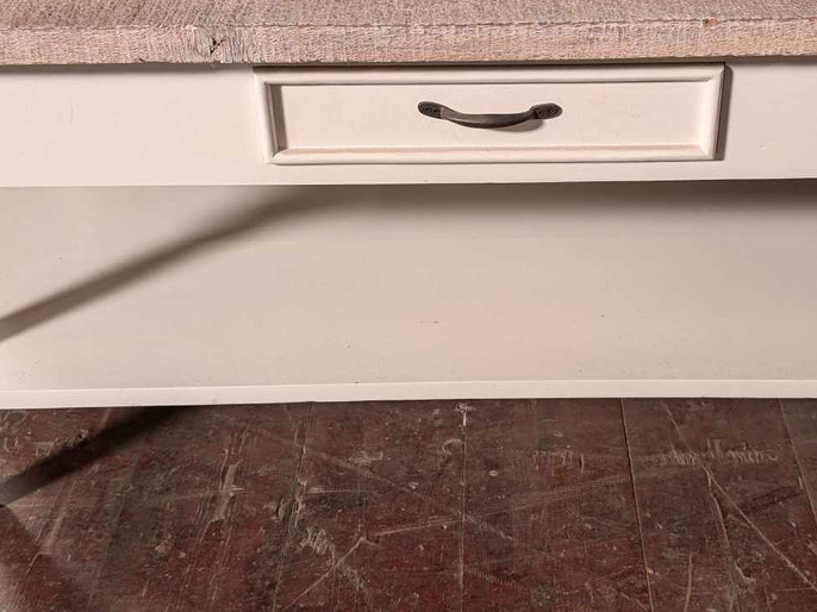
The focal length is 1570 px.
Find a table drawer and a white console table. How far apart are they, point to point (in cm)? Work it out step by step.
Table drawer: at (496, 99), depth ≈ 118.5 cm
White console table: at (498, 117), depth ≈ 118.8 cm
Gap in the image plane ≈ 1.4 cm
Depth gap = 118.8 - 118.5 = 0.3 cm
Total distance = √(gap in the image plane² + depth gap²) = √(1.4² + 0.3²) = 1.4 cm
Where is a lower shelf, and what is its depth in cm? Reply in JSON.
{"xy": [492, 299], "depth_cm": 139.8}
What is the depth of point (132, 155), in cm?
121.3
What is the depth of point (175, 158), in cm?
121.6
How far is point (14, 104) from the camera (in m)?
1.184
